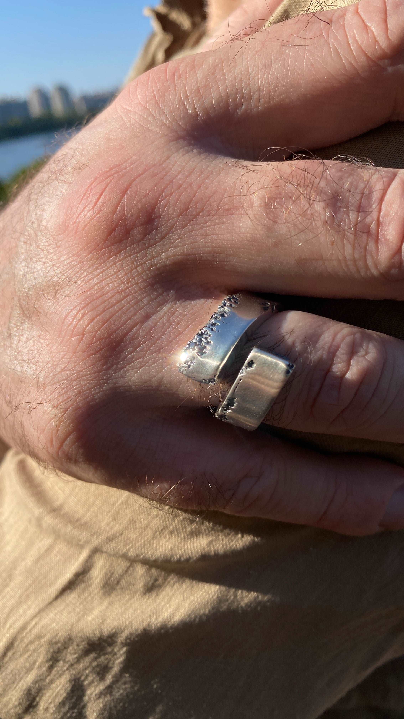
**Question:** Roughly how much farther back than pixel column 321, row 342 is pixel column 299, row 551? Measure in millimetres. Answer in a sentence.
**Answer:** Depth difference is 24 millimeters.

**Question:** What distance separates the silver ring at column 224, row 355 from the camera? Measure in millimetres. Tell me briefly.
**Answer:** Roughly 106 millimeters.

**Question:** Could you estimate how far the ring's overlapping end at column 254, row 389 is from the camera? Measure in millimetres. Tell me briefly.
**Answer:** Around 105 millimeters.

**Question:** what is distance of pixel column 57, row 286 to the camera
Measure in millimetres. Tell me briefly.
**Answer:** Roughly 120 millimeters from the viewpoint.

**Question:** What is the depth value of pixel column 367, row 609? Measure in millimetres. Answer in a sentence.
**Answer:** It's about 132 millimeters away.

